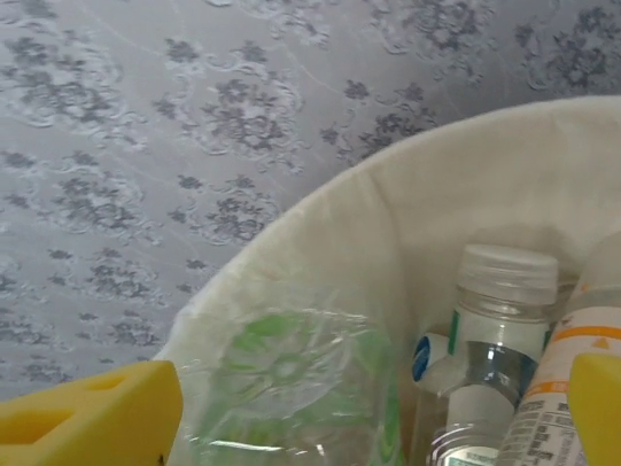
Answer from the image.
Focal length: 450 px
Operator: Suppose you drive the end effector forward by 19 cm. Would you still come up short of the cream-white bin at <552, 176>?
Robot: No
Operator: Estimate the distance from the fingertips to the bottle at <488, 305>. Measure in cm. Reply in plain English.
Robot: It measures 10.3 cm.
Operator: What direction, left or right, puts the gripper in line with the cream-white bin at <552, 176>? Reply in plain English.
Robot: Right, as far as I can tell.
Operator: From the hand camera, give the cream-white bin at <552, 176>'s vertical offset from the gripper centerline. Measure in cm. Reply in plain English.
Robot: Approximately 1.4 cm up.
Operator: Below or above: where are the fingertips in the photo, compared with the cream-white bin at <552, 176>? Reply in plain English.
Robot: In the photo, the fingertips are below the cream-white bin at <552, 176>.
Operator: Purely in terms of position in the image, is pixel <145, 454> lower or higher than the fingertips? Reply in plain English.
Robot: In the image, pixel <145, 454> appears lower than the fingertips.
